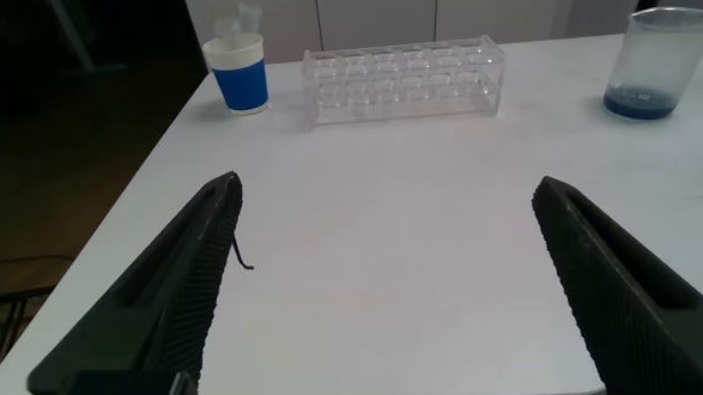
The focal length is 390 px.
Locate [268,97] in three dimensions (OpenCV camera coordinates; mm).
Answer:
(-122, -148, 574)

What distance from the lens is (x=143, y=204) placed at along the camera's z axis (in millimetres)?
401

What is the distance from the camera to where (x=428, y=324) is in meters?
0.268

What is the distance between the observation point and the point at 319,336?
26.9cm

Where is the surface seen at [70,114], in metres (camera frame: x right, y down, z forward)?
(-1.813, -0.536, 2.474)

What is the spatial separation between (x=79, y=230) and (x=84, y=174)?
473mm

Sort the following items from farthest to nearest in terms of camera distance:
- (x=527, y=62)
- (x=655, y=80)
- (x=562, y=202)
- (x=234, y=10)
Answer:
(x=234, y=10) → (x=527, y=62) → (x=655, y=80) → (x=562, y=202)

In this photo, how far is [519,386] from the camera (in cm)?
23.2

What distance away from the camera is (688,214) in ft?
1.073

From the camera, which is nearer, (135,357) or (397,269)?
(135,357)

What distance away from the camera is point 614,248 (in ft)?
0.295

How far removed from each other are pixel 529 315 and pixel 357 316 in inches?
4.75

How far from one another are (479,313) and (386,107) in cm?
29.0

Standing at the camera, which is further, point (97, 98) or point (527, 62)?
point (97, 98)

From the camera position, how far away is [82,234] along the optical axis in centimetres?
156.7

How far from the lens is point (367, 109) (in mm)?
484

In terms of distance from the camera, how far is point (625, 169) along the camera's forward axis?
37.8 cm

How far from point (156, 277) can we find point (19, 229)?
81.39 inches

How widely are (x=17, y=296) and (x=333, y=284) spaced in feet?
3.665

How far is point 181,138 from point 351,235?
11.62 inches

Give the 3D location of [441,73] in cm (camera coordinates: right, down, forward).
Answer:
(10.6, -14.6, 45.8)

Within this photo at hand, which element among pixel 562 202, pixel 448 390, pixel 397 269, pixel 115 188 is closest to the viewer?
pixel 562 202
